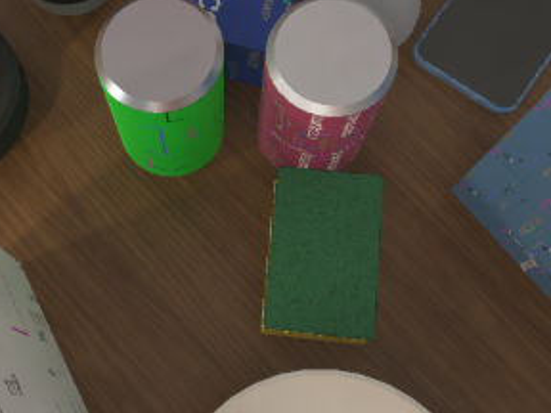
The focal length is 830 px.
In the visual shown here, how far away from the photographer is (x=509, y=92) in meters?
0.541

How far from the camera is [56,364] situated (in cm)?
45.6

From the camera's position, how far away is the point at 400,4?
496 mm

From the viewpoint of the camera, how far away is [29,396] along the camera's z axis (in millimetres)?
348

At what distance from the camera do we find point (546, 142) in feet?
1.324

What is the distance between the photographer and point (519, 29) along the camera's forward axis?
21.75 inches

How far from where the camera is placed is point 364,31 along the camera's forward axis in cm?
42.1
